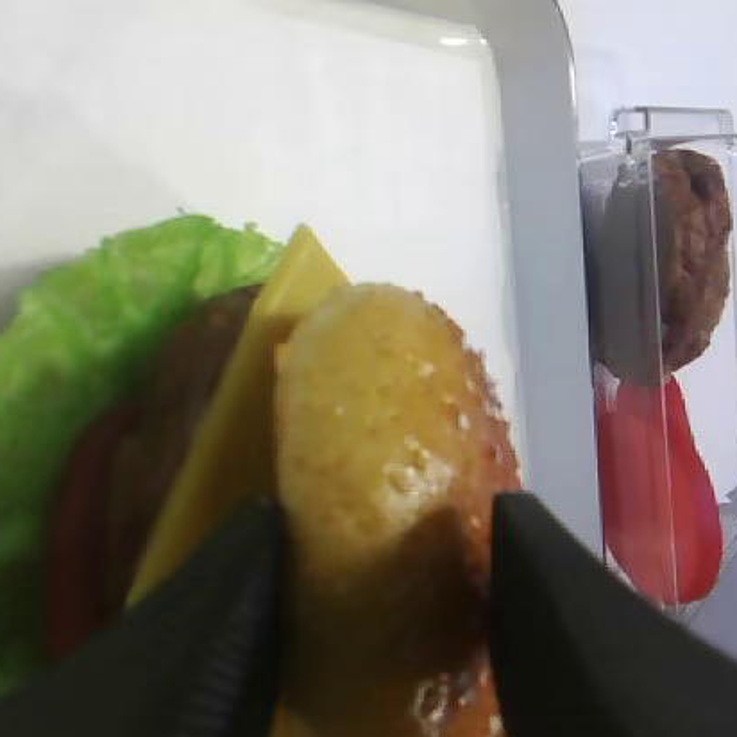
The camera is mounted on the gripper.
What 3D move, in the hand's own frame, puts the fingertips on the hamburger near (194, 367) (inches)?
1.1 in left / 1.0 in up / 0.8 in forward
